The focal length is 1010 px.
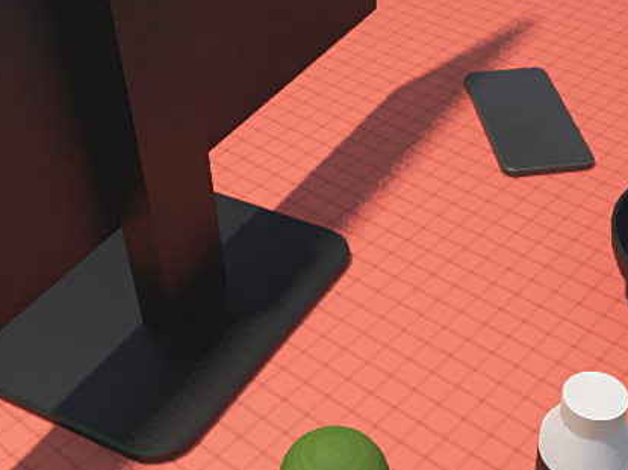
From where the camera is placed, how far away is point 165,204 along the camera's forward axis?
1.861 ft

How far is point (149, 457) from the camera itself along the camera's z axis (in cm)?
54.9

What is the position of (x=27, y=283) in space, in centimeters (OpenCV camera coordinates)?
(-14.7, 2.5, 52.8)

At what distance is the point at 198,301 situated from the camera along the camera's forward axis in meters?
0.63

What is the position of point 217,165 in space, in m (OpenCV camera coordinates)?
(-0.074, -0.053, 0.778)

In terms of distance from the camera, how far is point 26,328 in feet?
2.07

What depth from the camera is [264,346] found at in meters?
0.61

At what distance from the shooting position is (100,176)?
1.817 ft

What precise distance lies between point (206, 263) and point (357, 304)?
100mm

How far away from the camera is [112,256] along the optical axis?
682 millimetres

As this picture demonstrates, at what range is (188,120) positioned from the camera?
563 mm

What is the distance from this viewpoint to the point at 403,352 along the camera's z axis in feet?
2.00

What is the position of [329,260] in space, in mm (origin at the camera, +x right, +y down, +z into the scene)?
(10, 17, 667)
